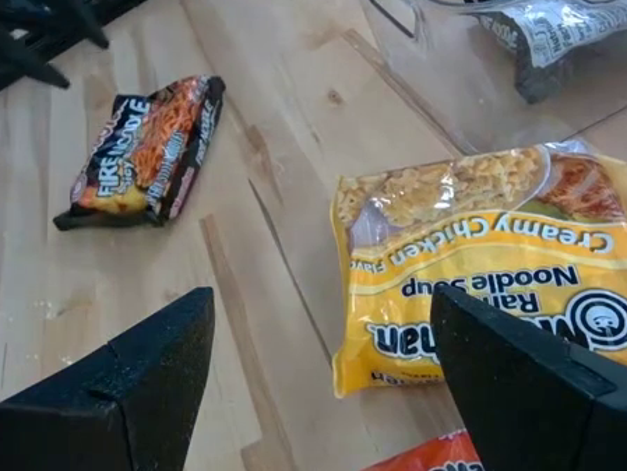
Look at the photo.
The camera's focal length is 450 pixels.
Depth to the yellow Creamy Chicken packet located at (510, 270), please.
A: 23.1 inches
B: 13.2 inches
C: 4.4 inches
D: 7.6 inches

D

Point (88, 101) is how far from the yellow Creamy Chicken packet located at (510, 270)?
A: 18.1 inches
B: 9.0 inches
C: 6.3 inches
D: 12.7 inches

A

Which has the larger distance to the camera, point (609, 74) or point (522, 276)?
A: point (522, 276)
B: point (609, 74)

B

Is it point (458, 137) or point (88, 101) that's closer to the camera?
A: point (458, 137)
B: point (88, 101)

A

